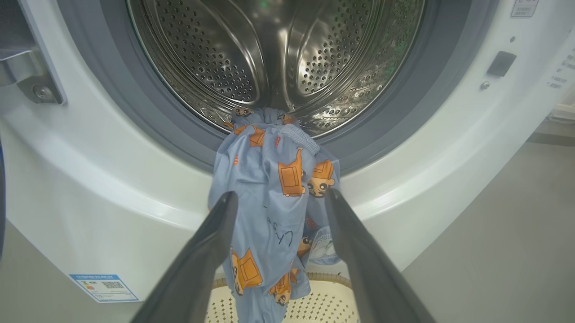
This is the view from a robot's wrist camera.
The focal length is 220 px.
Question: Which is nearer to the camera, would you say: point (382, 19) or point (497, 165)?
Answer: point (497, 165)

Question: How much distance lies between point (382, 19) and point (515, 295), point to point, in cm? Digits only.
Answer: 69.2

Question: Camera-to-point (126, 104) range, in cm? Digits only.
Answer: 17.6

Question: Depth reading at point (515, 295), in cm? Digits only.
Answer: 47.0

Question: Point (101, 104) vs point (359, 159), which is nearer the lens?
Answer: point (101, 104)

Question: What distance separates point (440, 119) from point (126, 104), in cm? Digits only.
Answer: 30.2

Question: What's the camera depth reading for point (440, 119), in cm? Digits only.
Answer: 23.2

